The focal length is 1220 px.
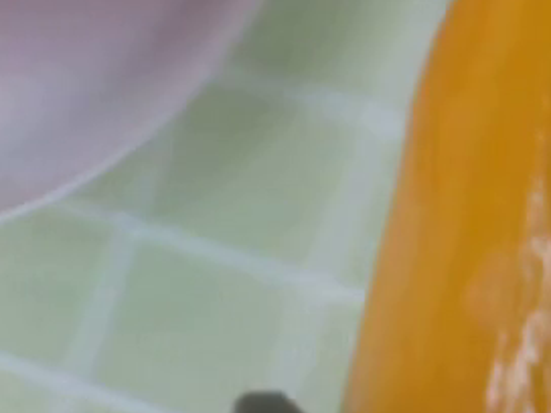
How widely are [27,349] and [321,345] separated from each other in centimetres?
7.5

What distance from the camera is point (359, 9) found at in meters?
0.31

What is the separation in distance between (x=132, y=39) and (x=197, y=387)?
0.295 ft

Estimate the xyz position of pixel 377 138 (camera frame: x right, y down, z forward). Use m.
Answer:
(0.025, -0.017, 0.305)

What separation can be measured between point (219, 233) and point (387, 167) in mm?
44

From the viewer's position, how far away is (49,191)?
30.4 cm

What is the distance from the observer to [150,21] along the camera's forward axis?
0.31 meters

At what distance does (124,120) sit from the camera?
0.31 meters

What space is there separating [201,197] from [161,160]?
1.4cm

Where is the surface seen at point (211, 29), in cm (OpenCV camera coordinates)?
(-1.6, -4.4, 30.5)

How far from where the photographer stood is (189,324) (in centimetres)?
30.5

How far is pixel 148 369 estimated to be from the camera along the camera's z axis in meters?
0.30

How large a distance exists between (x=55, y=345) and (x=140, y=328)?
23 millimetres

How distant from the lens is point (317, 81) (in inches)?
12.13

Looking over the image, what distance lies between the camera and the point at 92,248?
0.31 meters

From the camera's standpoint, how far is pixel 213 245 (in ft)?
1.01

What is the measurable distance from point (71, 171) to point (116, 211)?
1.5 cm

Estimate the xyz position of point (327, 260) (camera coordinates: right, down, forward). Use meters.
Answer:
(0.013, 0.013, 0.303)
